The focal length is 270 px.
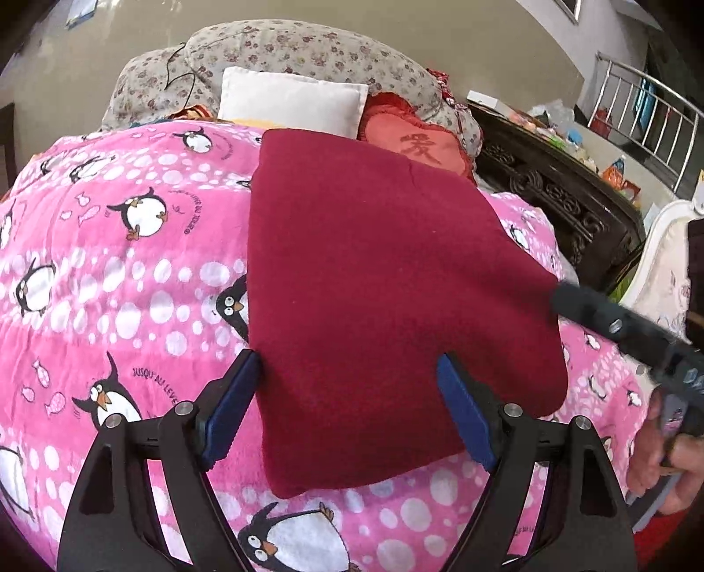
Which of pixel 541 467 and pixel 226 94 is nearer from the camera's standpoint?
pixel 541 467

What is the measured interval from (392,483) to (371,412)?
0.169 ft

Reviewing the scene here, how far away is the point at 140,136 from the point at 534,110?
6.201 ft

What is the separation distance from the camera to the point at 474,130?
86.1 centimetres

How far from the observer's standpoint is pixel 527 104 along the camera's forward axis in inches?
44.07

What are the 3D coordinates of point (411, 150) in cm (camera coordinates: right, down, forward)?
(18.2, -39.1, 68.7)

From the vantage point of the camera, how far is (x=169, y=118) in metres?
0.472

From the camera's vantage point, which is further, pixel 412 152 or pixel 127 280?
pixel 412 152

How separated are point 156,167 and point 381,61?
2.652 ft

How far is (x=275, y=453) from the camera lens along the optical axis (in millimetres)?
100

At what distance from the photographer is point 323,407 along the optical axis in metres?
0.106

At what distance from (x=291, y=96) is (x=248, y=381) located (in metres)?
0.690

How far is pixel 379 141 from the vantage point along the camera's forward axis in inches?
27.08

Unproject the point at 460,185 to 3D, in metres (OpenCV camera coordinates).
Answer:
(0.097, -0.088, 0.208)

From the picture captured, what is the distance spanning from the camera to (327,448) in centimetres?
10.0

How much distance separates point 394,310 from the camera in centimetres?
13.1

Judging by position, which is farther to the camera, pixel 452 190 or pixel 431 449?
pixel 452 190

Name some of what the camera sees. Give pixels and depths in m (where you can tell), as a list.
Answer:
- floral quilt (308, 51)
- dark carved cabinet (563, 198): 0.731 m
- pink penguin blanket (110, 273)
- dark red garment (379, 282): 0.138 m
- white pillow (293, 99): 0.548 m
- red heart cushion (414, 143): 0.693 m
